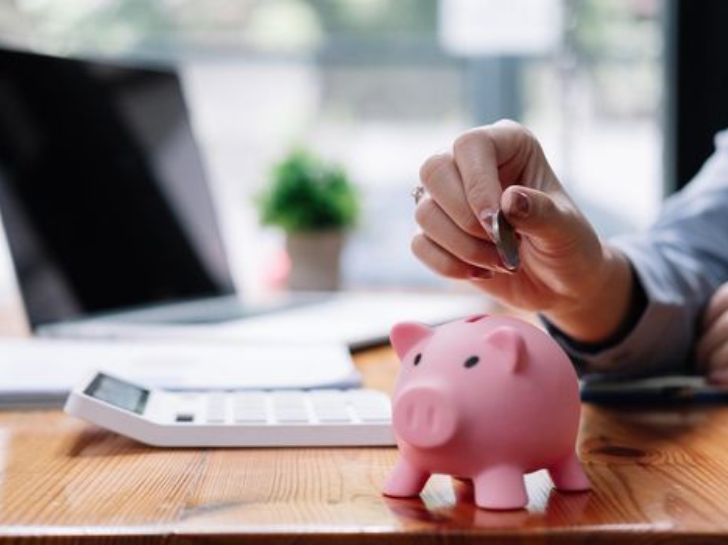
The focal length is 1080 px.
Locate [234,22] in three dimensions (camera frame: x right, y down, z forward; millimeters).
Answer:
(-284, -549, 2371)

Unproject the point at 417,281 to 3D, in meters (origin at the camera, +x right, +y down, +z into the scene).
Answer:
(0.12, 0.02, 2.45)

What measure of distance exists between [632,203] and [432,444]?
2047mm

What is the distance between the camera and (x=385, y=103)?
2.39m

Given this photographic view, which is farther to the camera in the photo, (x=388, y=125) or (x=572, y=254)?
(x=388, y=125)

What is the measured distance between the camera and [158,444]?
604mm

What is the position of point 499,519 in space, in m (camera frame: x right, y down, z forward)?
(0.06, 0.10, 0.45)

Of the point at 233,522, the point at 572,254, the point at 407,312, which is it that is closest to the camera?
the point at 233,522

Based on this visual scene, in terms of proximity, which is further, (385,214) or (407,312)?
(385,214)

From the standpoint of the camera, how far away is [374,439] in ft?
1.99

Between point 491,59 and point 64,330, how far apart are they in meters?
1.50

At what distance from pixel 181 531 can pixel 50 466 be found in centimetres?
16

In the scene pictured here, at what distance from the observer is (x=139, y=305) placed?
1.25m

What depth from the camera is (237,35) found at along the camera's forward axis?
7.77ft

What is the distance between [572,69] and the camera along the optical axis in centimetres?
236

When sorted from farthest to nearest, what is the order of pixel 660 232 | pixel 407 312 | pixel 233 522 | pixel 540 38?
pixel 540 38 > pixel 407 312 > pixel 660 232 > pixel 233 522

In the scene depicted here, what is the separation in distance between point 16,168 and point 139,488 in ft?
2.16

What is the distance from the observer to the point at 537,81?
7.75 ft

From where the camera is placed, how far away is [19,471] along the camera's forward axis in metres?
0.55

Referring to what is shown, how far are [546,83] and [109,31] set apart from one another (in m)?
0.96

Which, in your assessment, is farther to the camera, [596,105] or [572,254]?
[596,105]

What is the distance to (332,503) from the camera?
0.48m

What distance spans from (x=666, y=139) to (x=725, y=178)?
0.59 meters
